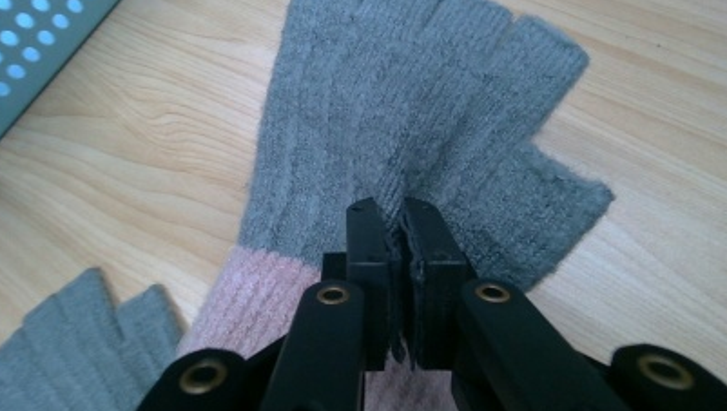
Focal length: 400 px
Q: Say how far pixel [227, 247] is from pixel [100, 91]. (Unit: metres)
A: 0.157 metres.
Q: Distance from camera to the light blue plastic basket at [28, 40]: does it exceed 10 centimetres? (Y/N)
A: Y.
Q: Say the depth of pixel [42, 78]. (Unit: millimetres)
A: 274 millimetres.
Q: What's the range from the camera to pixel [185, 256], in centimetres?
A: 22.9 centimetres.
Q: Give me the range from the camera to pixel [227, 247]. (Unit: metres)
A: 0.228 metres.
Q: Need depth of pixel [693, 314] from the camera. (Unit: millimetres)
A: 191 millimetres.
